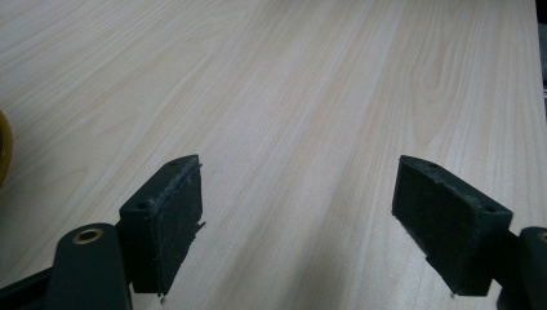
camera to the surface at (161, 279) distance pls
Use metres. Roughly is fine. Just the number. 0.07
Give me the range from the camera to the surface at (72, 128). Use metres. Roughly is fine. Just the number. 0.17
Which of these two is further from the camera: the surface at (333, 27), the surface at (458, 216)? surface at (333, 27)
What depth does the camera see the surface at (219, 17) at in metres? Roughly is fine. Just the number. 0.24
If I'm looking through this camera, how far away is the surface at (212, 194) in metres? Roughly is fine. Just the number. 0.15
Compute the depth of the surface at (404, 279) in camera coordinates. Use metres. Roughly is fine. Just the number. 0.13
